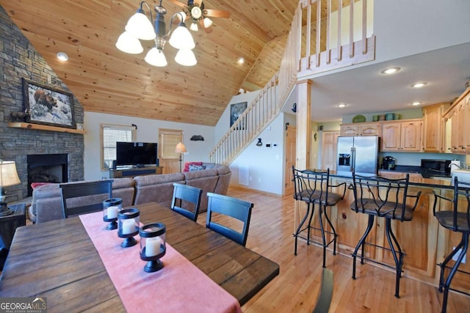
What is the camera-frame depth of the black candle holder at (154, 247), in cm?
94.9
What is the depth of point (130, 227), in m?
1.19
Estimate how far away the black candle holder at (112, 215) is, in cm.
143.5
